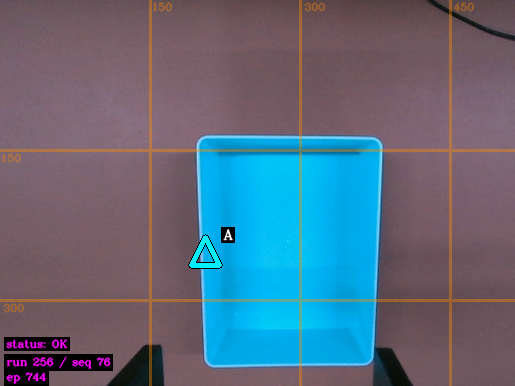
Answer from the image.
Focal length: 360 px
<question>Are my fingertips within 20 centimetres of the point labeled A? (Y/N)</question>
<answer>N.</answer>
